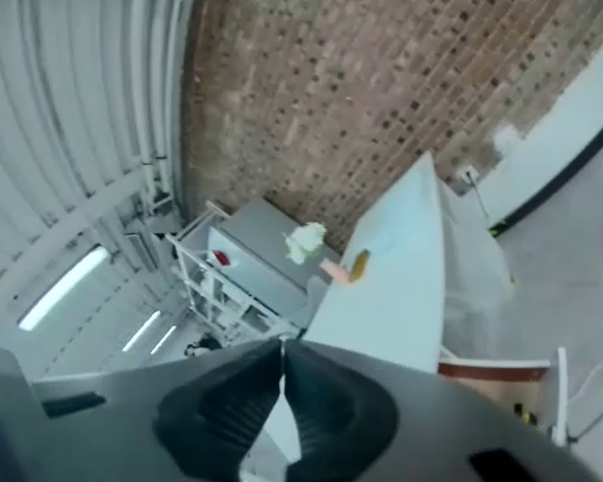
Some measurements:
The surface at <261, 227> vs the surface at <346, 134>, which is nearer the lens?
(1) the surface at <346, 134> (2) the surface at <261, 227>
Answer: 1
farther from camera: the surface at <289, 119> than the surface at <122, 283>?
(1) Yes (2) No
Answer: 2
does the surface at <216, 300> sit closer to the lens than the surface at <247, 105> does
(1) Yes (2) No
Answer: 2
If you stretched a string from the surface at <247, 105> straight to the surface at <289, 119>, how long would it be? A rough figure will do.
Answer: 0.4 meters
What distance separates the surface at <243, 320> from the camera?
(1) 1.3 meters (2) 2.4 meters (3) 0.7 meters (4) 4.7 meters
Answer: 2
